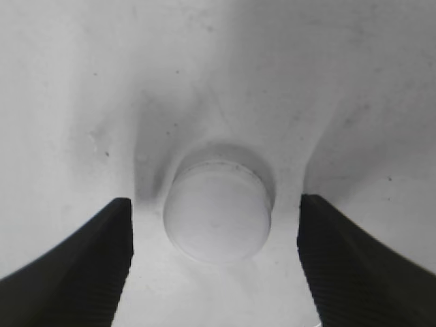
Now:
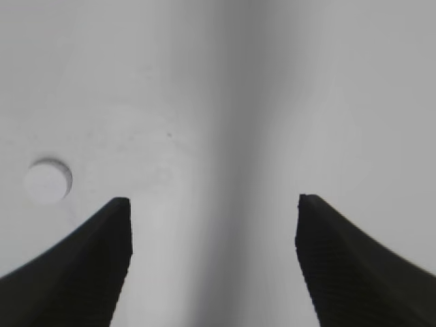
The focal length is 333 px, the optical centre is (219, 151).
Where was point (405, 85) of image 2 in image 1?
out of view
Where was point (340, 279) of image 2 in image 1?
on the gripper
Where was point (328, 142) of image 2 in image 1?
out of view
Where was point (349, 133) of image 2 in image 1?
out of view
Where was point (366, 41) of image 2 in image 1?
out of view
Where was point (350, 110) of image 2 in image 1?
out of view
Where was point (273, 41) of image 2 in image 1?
out of view
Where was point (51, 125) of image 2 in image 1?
[260, 77]
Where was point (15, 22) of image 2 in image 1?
out of view
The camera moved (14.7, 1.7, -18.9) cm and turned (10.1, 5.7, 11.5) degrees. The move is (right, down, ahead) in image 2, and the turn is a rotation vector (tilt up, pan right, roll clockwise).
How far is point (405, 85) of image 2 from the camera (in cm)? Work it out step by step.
Match in image 1: out of view, so can't triangulate
Depth by eye ≈ 29.8 cm
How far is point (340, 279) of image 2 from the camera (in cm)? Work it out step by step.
Match in image 1: it moves with the camera, so can't triangulate
Depth by eye ≈ 8.7 cm
